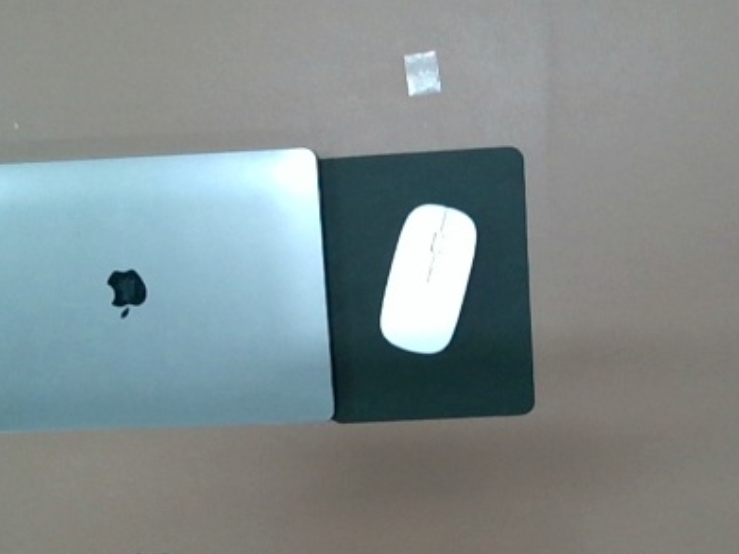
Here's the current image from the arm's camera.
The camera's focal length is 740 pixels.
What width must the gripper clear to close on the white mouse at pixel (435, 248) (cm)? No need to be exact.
I'd estimate 6 cm.
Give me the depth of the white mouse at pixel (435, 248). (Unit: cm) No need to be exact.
Roughly 56 cm.
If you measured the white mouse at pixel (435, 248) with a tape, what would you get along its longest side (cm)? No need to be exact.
About 11 cm.
